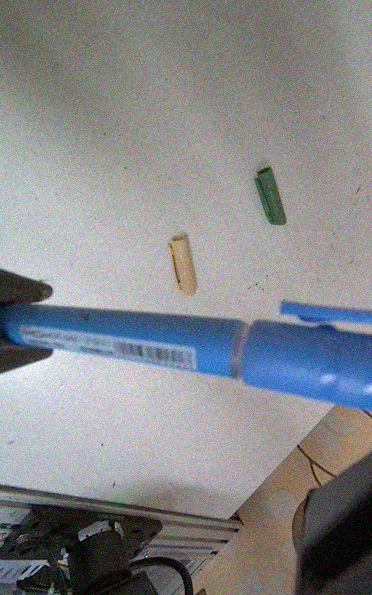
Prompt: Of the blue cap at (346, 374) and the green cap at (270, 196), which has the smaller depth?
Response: the blue cap

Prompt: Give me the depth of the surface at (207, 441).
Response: 15.6 inches

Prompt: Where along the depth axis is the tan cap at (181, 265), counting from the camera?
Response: 11.0 inches

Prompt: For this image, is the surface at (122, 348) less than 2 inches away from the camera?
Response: no

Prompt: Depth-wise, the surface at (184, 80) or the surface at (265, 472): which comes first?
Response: the surface at (184, 80)

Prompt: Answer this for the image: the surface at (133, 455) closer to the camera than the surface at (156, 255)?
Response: no

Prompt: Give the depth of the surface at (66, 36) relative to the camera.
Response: 7.9 inches

